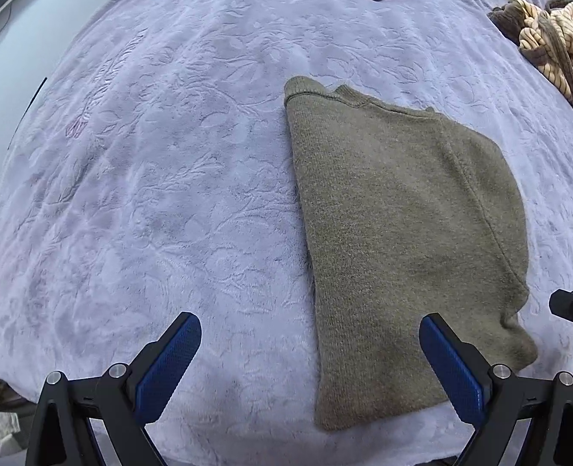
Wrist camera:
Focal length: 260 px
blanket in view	yep
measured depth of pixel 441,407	15.9 centimetres
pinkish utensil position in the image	not in the image
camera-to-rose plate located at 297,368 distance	can't see any rose plate
